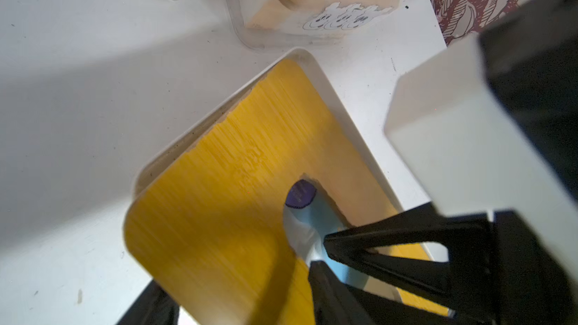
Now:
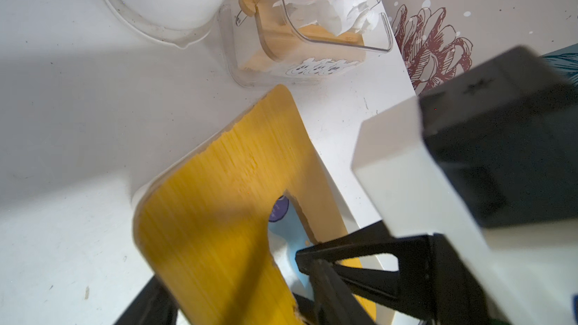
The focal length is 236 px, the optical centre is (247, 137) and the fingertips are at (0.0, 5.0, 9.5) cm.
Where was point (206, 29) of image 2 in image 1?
out of view
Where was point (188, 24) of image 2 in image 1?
out of view
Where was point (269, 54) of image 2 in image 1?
[284, 0]
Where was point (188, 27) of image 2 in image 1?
out of view
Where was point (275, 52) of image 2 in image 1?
out of view
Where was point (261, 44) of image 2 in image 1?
out of view
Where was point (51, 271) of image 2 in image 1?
[34, 274]
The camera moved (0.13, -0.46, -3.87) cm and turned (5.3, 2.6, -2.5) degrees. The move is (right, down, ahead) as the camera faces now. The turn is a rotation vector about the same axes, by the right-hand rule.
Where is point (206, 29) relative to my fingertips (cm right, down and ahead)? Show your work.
Same point in image 1: out of view, so can't triangulate
Depth ≈ 25.2 cm
Right of the camera ≈ -4.4 cm
Down from the camera ≈ -10.8 cm
From the fingertips = (right, down, depth) − fingertips = (-4.4, -10.8, 25.2) − (0.0, 5.0, 9.5) = (-4.4, -15.8, 15.7) cm
Would closing now pinch that exact spot? no
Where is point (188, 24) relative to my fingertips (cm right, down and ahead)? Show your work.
Same point in image 1: out of view, so can't triangulate
Depth ≈ 22.2 cm
Right of the camera ≈ -5.6 cm
Down from the camera ≈ -10.0 cm
From the fingertips = (right, down, depth) − fingertips = (-5.6, -10.0, 22.2) − (0.0, 5.0, 9.5) = (-5.6, -15.0, 12.7) cm
Would closing now pinch that exact spot? no
